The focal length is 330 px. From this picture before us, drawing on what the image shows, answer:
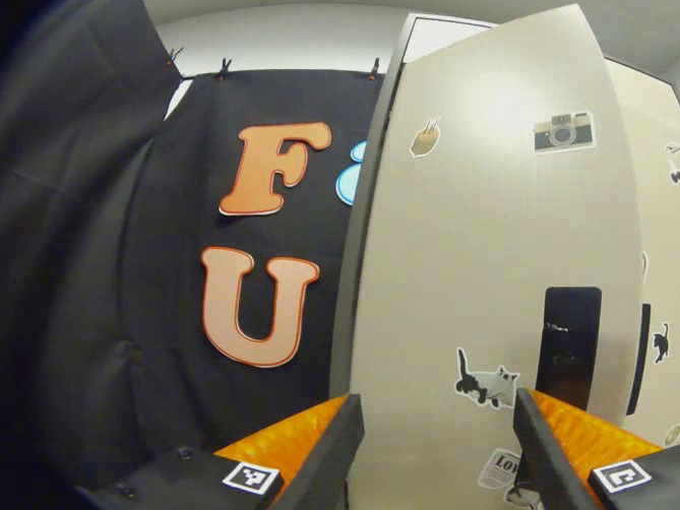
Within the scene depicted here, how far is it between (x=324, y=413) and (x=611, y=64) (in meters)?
0.686

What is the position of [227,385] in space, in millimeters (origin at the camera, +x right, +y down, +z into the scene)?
(-334, 393, 795)

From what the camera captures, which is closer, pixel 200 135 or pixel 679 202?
pixel 679 202

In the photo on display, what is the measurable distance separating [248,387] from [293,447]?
790mm

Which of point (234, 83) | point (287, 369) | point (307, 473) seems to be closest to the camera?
point (307, 473)

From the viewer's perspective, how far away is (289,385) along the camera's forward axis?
774mm

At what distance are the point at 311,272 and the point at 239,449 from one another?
0.704 meters

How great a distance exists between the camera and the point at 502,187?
8.93 inches

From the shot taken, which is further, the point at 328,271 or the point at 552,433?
the point at 328,271

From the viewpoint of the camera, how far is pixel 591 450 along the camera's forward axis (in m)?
0.065

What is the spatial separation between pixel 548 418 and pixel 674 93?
65.7 centimetres

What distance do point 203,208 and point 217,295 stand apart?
26.7 cm

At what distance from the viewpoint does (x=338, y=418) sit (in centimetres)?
12.9

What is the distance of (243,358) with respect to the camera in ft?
2.577

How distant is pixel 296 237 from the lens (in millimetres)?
819

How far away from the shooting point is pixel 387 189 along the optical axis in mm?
334

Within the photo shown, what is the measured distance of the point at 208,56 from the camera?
1.087 metres

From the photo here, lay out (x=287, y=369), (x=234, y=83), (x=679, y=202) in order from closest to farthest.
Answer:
1. (x=679, y=202)
2. (x=287, y=369)
3. (x=234, y=83)

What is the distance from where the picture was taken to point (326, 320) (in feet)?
2.569

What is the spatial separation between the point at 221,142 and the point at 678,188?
3.599 ft

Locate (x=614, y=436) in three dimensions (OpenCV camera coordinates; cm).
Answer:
(8.9, 7.7, 6.7)

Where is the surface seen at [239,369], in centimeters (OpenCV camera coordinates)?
(-28.5, 33.3, 79.1)
